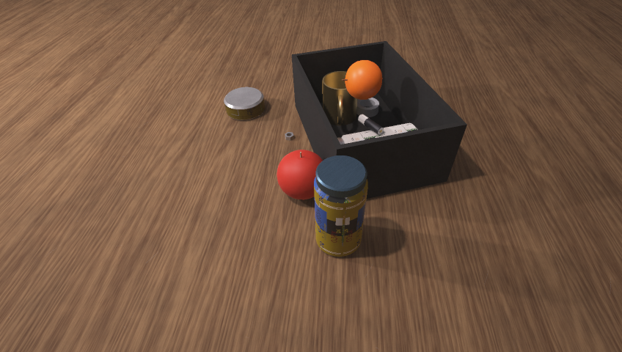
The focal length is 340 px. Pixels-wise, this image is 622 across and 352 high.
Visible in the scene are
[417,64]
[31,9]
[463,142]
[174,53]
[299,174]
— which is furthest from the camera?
[31,9]

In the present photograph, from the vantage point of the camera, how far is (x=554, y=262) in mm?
476

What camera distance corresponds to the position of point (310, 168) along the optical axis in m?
0.52

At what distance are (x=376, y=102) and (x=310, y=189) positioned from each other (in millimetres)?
301

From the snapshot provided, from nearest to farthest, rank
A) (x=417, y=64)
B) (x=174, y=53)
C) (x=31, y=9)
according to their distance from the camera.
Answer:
1. (x=417, y=64)
2. (x=174, y=53)
3. (x=31, y=9)

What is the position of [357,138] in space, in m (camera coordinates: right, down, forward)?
(0.078, -0.063, 0.580)

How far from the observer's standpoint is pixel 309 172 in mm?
521

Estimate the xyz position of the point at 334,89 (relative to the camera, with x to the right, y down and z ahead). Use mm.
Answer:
(44, -163, 651)

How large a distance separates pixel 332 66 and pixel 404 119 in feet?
0.60

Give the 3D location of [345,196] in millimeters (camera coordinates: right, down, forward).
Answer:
(40, 24, 400)

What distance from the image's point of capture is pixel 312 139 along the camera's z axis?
2.090ft

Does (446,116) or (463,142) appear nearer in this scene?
(446,116)

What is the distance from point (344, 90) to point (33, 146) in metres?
0.63

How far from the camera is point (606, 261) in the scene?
474 mm

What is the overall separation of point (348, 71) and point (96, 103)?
0.60 metres

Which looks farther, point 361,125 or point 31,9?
point 31,9

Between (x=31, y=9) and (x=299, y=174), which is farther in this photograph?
(x=31, y=9)

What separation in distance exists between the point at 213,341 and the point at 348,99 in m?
0.47

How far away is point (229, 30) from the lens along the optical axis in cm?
107.6

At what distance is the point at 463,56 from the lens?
0.91 m

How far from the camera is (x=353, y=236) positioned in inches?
18.07

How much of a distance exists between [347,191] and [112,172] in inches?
18.49

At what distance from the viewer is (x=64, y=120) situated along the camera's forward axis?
75.4 centimetres
